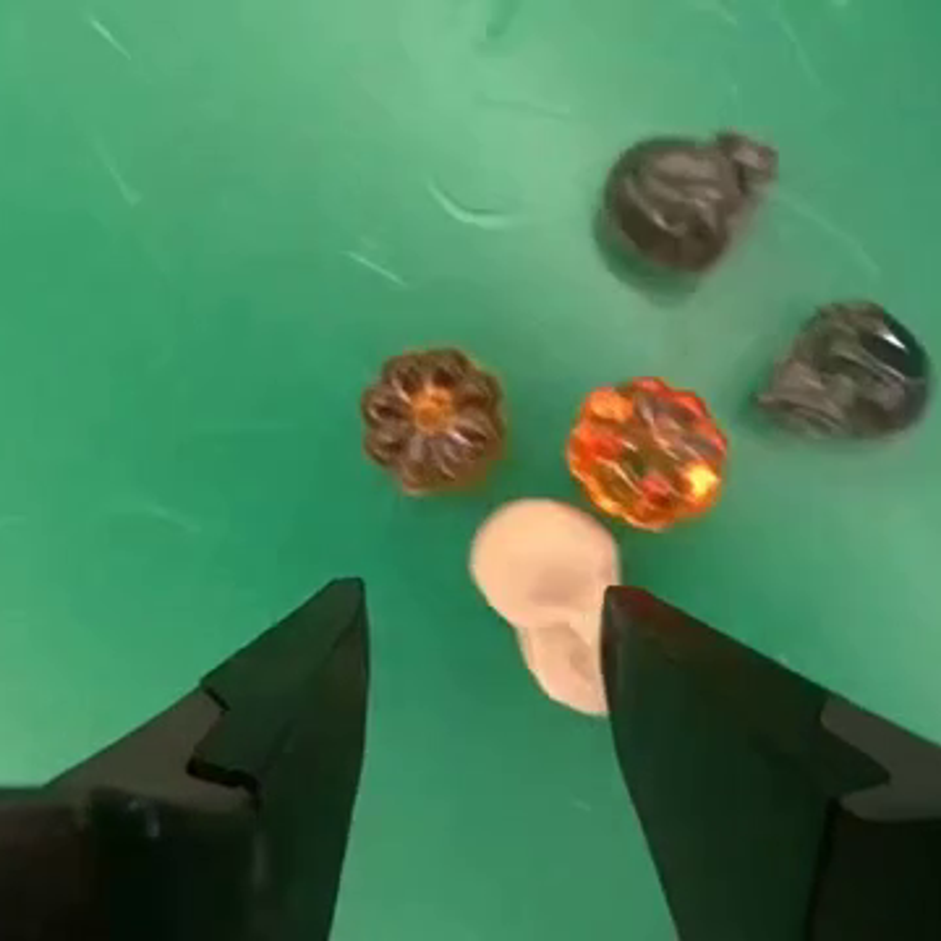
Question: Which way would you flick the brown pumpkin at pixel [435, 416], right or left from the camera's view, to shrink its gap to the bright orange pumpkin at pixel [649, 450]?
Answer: right

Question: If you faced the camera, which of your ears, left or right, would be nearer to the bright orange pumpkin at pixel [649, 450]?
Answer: left

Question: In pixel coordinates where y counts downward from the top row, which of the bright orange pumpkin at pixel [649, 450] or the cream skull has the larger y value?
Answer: the cream skull

